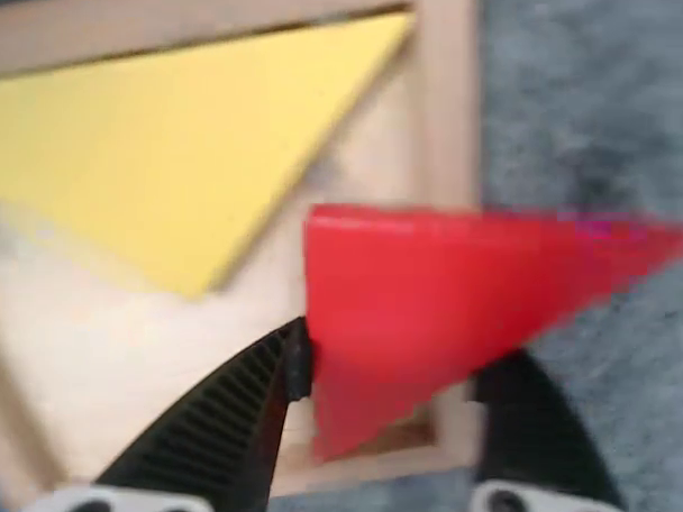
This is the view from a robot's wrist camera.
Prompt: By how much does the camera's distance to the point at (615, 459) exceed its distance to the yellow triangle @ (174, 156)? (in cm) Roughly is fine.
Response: 5 cm

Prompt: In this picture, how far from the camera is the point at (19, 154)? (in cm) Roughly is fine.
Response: 9 cm

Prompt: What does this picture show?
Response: A gripper with black fingers holds a red piece over a light wooden tray that has a yellow piece in it, on a gray surface.

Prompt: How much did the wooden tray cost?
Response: Can't tell from the photo.

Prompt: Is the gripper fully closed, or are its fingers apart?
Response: Its fingers are apart, with a piece between them.

